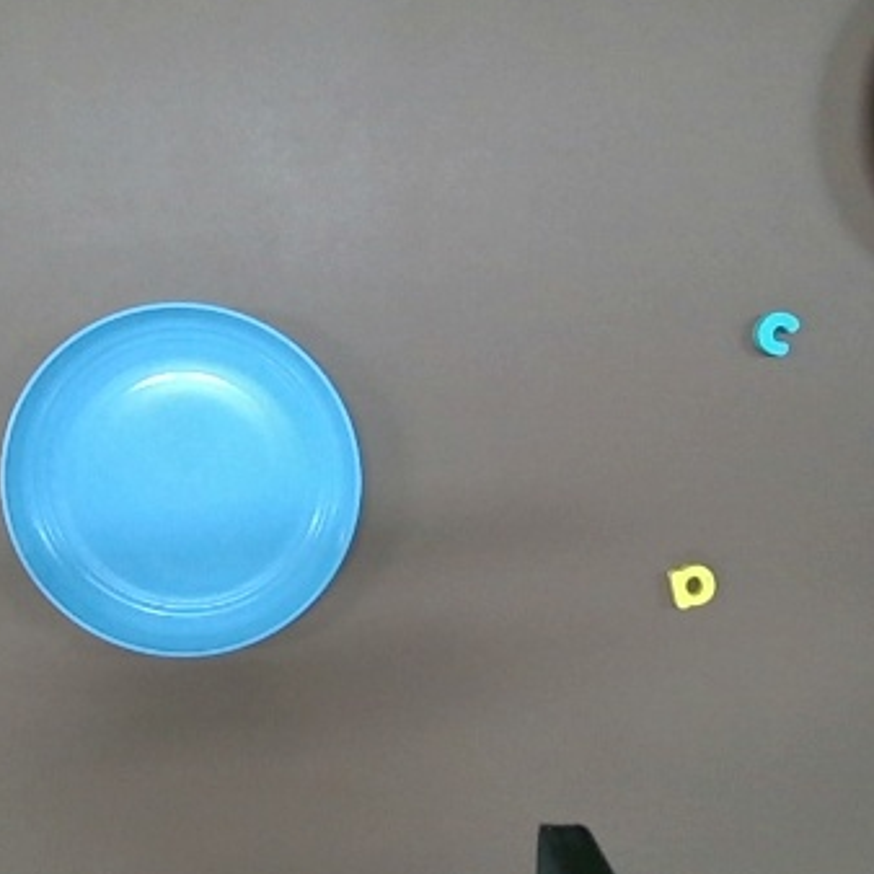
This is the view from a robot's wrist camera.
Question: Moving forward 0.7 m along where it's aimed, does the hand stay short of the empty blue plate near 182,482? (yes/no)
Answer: No

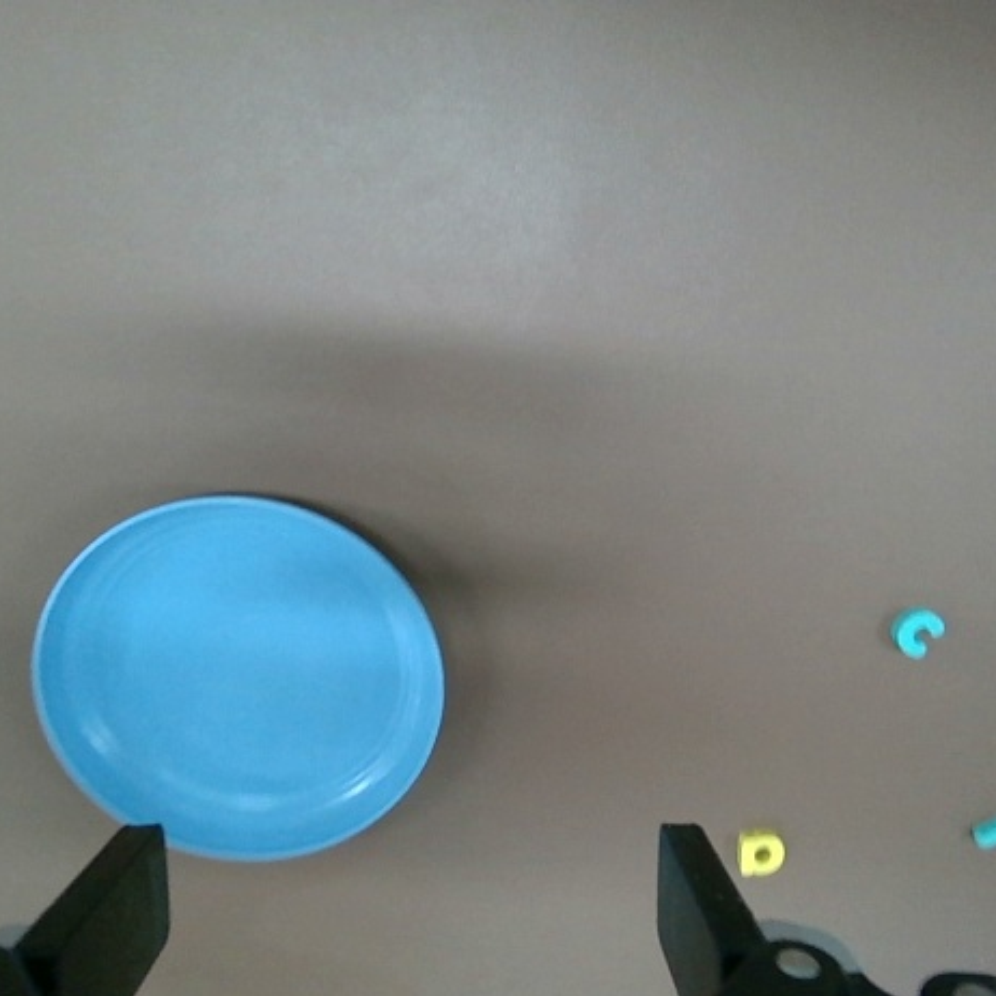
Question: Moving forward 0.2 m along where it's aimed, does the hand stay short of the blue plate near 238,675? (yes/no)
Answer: Yes

